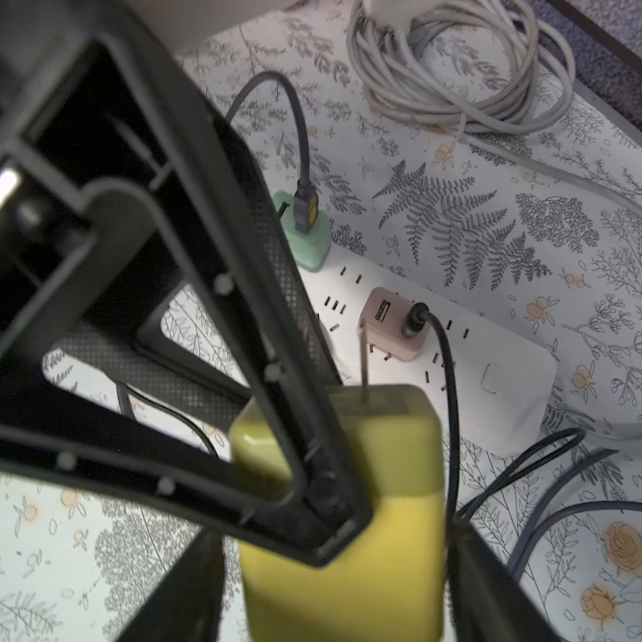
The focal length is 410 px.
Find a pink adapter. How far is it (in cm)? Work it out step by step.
Location: (392, 328)
Edge pixels: (362, 309), (426, 340)
Apparent size = sqrt((426 - 362)**2 + (340 - 309)**2) = 71 px
Real size ~ 4.1 cm
Distance from the camera = focal length * real size / apparent size = 410 * 4.1 / 71 = 23.7 cm
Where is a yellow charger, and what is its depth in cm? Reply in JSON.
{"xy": [387, 449], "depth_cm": 7.8}
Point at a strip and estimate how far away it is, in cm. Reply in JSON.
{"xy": [493, 354], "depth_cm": 28.5}
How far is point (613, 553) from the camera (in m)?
0.272
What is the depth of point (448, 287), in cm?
33.4
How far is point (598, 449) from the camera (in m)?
0.295
